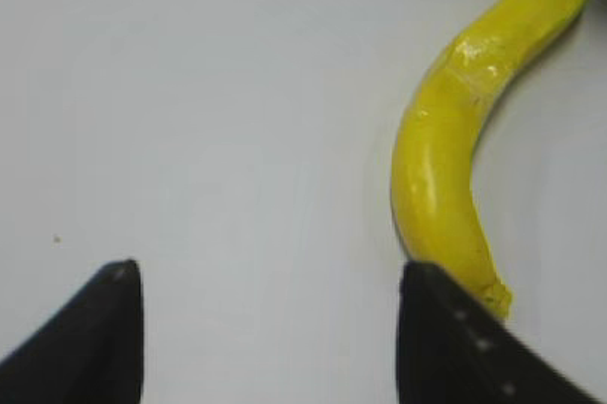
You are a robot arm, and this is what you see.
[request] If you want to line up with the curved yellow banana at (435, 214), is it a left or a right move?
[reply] right
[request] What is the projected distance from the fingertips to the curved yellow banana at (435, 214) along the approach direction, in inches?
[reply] approx. 6.6 inches
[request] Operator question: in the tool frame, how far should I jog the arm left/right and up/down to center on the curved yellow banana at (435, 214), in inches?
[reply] 2.7 inches right, then 2.7 inches down
